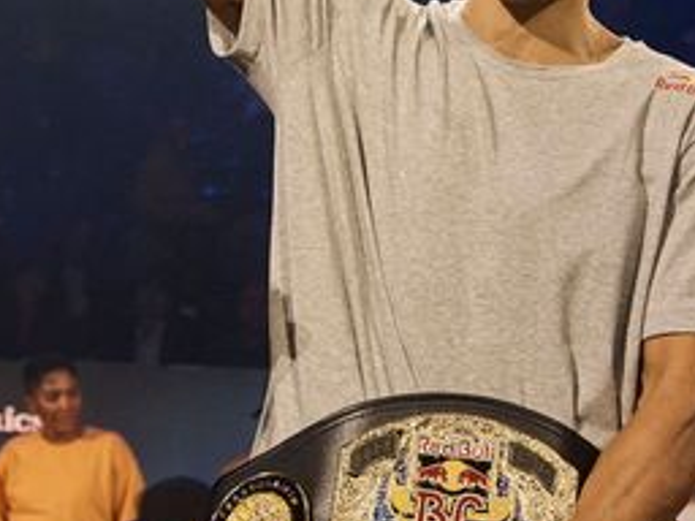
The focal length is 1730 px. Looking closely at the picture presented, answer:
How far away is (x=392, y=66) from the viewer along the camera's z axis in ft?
6.49

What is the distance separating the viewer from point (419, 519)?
1712 millimetres

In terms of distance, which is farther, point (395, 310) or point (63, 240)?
point (63, 240)

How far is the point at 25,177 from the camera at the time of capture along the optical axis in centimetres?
1081

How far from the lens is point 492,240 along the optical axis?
186cm

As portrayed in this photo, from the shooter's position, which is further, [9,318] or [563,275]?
[9,318]

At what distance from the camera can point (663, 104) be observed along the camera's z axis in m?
1.96

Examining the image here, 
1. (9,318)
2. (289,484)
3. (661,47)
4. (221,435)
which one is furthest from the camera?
(661,47)

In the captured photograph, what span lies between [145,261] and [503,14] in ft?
25.6

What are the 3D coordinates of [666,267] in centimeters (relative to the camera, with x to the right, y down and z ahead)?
(34, 1, 189)

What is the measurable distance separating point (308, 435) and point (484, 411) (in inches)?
7.0

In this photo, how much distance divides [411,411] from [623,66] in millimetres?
525

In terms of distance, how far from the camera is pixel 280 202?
6.38ft

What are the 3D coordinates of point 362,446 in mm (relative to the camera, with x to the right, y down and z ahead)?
(14, 185, 1731)

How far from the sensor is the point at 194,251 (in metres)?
9.66

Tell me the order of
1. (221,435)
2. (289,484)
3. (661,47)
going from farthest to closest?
(661,47)
(221,435)
(289,484)

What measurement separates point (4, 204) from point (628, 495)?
919 centimetres

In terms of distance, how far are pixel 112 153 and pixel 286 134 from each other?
30.4ft

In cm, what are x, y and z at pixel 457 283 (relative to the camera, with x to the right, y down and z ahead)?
(12, 2, 185)

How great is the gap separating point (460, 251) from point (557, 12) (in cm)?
36

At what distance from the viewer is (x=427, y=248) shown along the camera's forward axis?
6.13 feet

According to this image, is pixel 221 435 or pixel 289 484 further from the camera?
pixel 221 435

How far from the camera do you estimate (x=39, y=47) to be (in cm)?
1176
